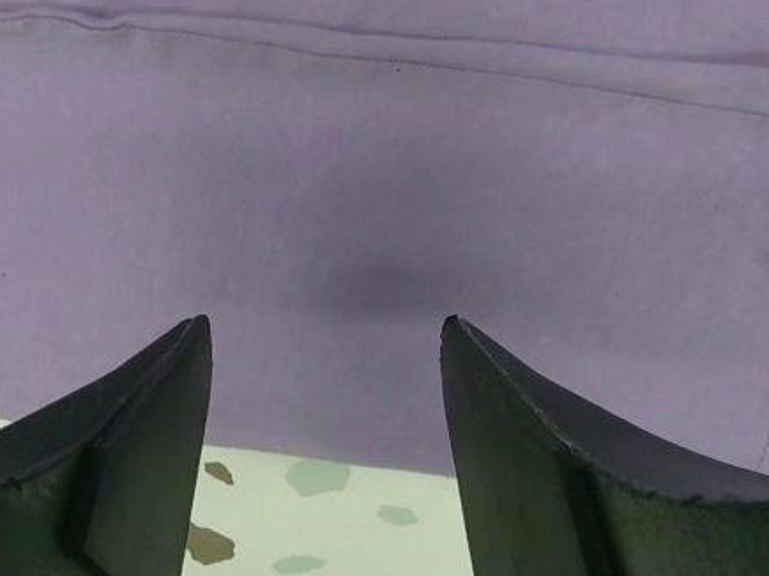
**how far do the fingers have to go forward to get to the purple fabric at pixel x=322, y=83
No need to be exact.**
The purple fabric at pixel x=322, y=83: 0.06 meters.

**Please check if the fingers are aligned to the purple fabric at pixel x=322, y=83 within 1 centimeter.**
No

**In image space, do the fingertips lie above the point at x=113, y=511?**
Yes.

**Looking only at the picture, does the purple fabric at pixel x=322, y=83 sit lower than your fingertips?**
No.

